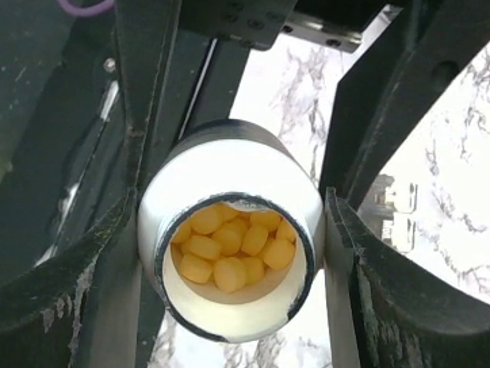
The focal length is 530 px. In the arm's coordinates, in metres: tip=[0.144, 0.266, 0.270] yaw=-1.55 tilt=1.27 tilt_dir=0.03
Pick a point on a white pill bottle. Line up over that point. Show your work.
White pill bottle: at (230, 163)
Going straight down, the gripper lands at: (237, 212)
Gap right in the picture ≈ -0.001 m
Gap up in the picture ≈ 0.005 m
Picture right, in the arm's axes = (cos(yaw), sin(yaw)) = (cos(-1.55), sin(-1.55)) = (0.021, -1.000)
Picture up, in the arm's axes = (-sin(yaw), cos(yaw)) = (1.000, 0.021)
Move = gap right · picture right + gap up · picture up = -0.001 · (0.021, -1.000) + 0.005 · (1.000, 0.021) = (0.005, 0.001) m
New position = tip + move = (0.144, 0.266) + (0.005, 0.001) = (0.149, 0.267) m
Distance to move = √(0.005² + 0.001²) = 0.005 m
Already lined up (within 0.02 m)? 0.005 < 0.02, so yes
